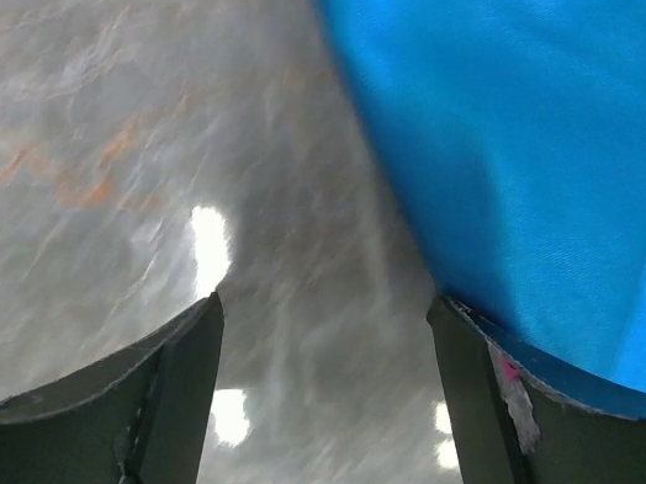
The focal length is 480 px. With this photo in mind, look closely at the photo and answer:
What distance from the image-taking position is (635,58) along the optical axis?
5.36 inches

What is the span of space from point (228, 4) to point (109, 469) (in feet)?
0.413

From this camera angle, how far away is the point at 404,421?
0.157m

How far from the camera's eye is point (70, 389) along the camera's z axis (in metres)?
0.083

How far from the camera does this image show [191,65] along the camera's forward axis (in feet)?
0.477

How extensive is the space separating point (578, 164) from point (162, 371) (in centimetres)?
12.6

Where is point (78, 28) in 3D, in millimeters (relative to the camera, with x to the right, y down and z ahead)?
(-73, -64, 145)

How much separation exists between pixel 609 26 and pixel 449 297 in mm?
91

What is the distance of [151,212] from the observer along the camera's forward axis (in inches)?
5.96

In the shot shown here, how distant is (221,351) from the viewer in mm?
156

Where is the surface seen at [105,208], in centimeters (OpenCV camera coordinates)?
(-6.8, -1.0, 15.2)

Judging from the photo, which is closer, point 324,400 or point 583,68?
point 583,68

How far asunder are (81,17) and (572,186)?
0.155m

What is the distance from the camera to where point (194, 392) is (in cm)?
11.9

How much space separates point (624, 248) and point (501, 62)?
6.7 centimetres

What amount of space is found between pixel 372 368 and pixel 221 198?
72 mm

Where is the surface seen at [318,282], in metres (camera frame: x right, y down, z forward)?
(-0.001, 0.013, 0.152)

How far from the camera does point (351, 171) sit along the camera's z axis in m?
0.148

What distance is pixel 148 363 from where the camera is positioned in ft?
0.312
